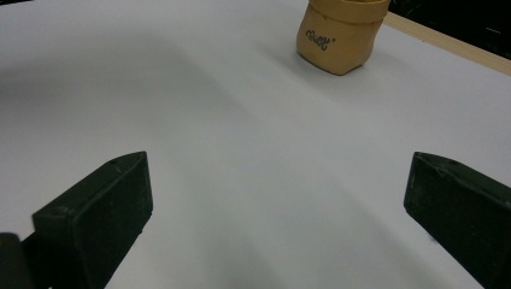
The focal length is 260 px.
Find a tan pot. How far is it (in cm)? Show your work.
Pixel: (341, 23)
Endpoints: (305, 16), (373, 41)
Apparent size = √((373 - 305)² + (41 - 16)²) = 72 px
Physical size ≈ 7.5 cm
Distance from the camera = focal length · physical size / apparent size = 260 · 7.5 / 72 = 27.1 cm
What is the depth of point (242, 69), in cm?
29.3
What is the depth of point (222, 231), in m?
0.17
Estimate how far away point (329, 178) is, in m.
0.20
